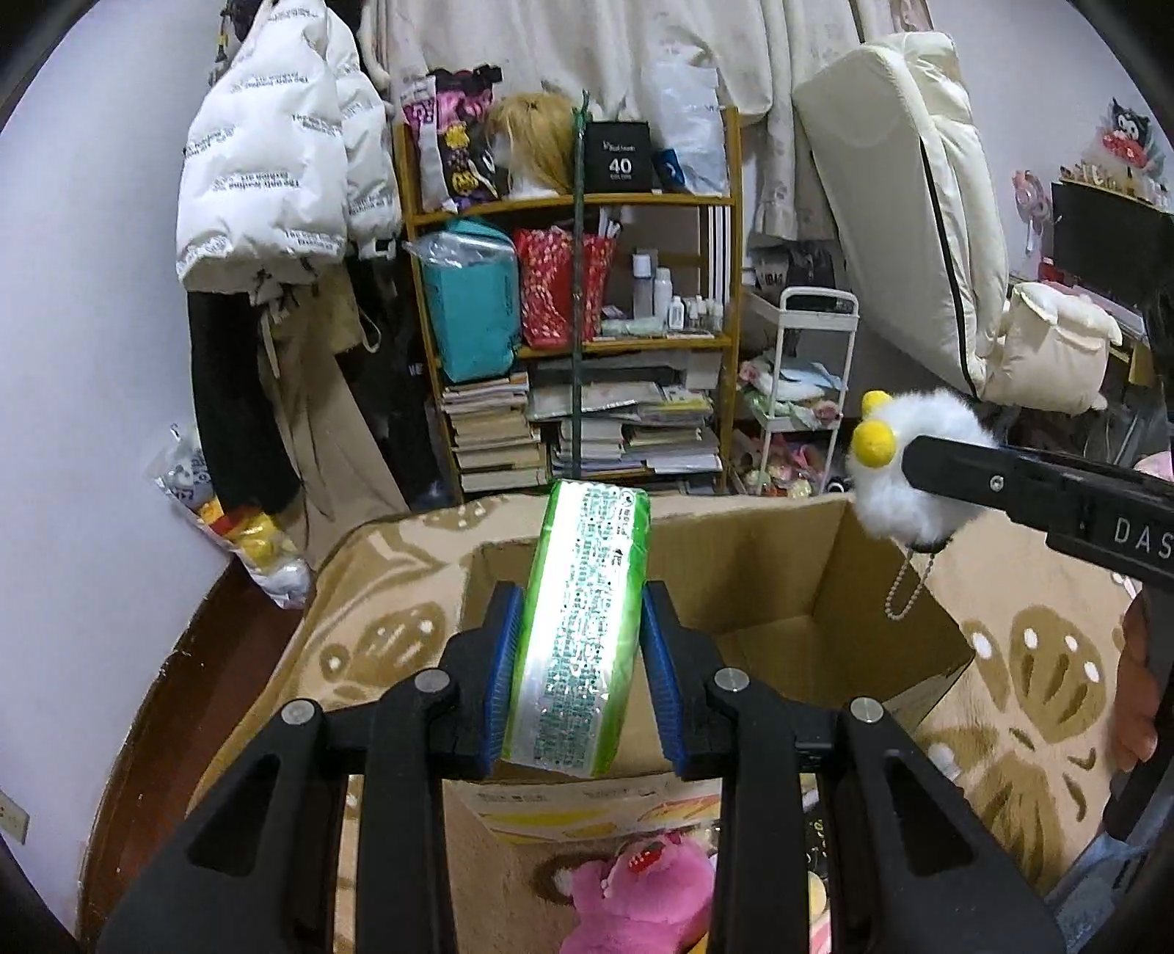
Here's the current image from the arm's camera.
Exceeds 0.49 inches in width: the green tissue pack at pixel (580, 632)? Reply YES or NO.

YES

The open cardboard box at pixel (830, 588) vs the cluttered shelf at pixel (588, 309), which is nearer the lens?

The open cardboard box

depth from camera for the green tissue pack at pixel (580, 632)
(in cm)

Approx. 9.9 centimetres

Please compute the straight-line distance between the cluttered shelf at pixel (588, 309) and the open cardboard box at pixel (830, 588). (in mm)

Approx. 766 millimetres

